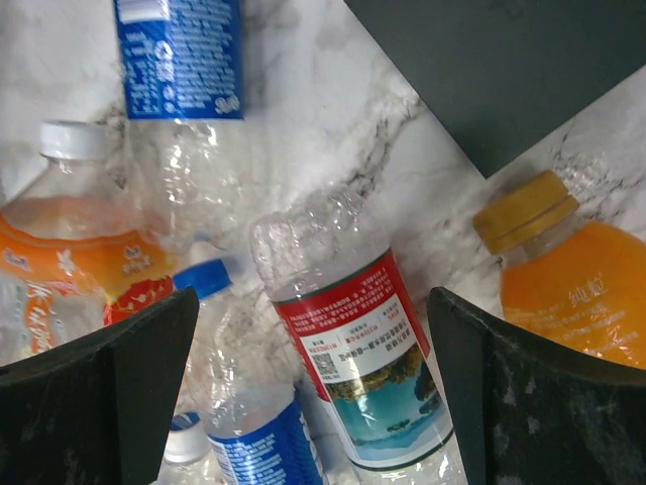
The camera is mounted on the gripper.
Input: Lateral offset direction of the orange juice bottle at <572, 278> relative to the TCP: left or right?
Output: Hmm, right.
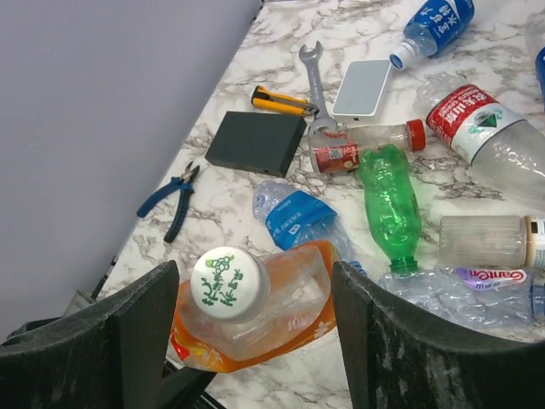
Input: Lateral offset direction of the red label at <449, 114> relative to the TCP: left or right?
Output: Hmm, right.
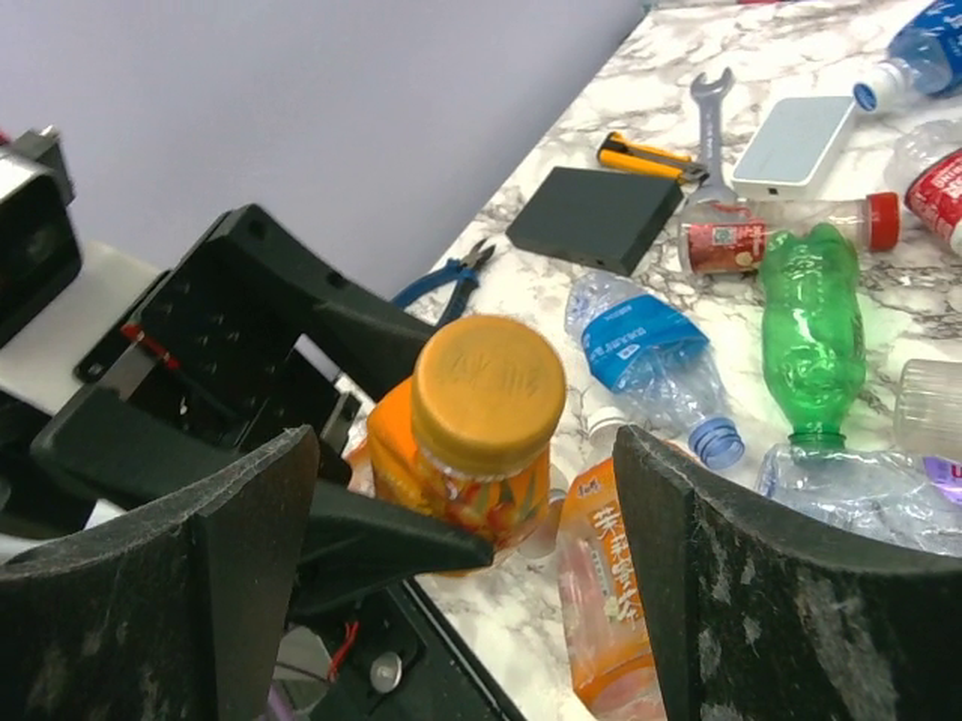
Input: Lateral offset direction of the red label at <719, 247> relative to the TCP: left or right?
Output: Hmm, right.
